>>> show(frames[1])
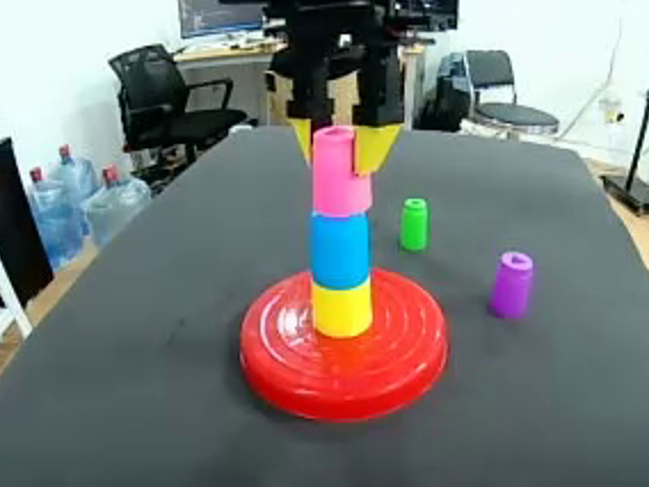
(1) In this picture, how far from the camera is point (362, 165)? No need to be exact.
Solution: 0.30 m
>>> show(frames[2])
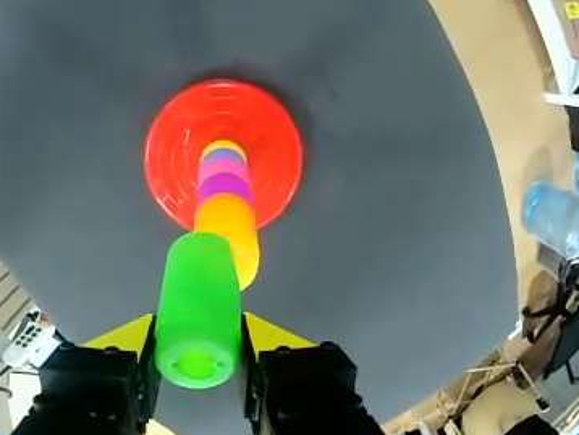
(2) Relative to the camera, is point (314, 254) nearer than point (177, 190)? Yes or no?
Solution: No
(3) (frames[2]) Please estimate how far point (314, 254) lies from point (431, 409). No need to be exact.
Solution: 1.79 m
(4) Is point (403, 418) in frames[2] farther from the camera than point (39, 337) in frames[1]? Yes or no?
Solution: Yes
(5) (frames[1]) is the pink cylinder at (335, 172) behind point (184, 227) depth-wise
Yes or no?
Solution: No
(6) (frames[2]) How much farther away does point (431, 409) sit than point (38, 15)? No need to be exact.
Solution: 1.36 m
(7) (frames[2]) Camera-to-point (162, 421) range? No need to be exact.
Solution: 0.50 m
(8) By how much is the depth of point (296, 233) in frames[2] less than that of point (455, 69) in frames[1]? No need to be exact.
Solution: 1.94 m
